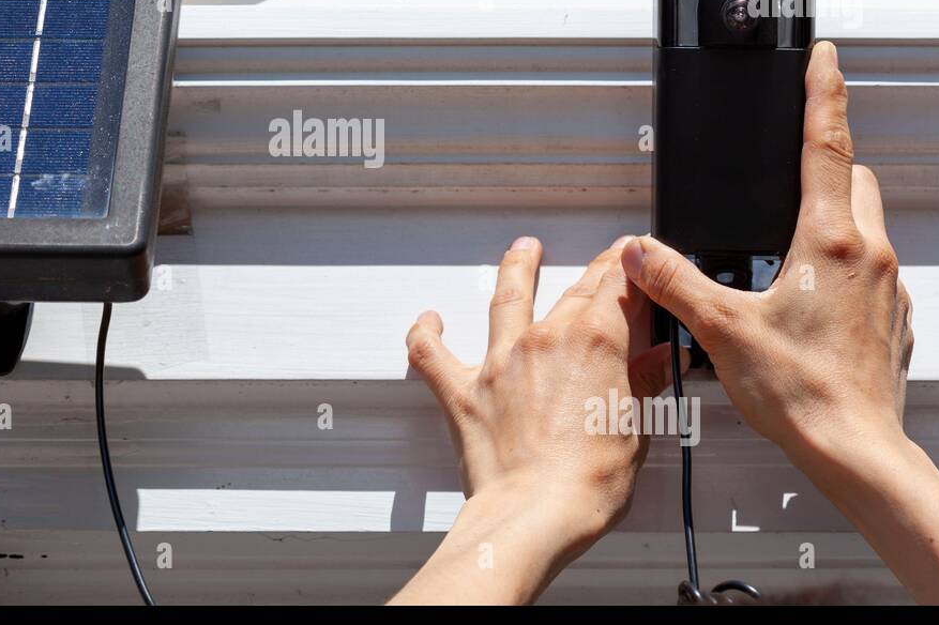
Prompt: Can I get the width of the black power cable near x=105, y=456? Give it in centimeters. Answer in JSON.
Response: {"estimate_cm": 0.4}

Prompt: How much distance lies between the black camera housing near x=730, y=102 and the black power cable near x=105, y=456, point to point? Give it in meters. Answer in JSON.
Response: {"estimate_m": 0.293}

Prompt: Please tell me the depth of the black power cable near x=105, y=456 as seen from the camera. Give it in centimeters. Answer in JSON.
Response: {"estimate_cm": 73.5}

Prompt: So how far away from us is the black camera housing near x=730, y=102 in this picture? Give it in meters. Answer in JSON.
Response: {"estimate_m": 0.717}

